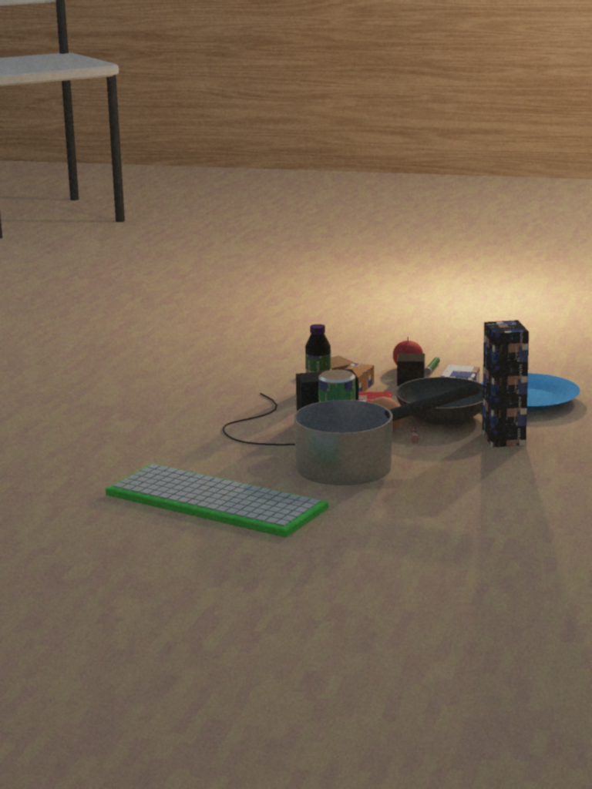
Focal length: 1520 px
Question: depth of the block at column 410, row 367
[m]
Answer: 3.04 m.

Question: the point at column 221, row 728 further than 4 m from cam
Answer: No.

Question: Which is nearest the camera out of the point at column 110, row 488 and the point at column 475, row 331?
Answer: The point at column 110, row 488.

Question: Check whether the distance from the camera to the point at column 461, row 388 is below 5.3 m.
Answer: Yes.

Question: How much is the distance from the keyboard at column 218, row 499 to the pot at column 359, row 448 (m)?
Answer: 0.26 m.

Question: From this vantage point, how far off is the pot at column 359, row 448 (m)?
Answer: 2.56 m.

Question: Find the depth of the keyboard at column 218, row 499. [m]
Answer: 2.49 m.

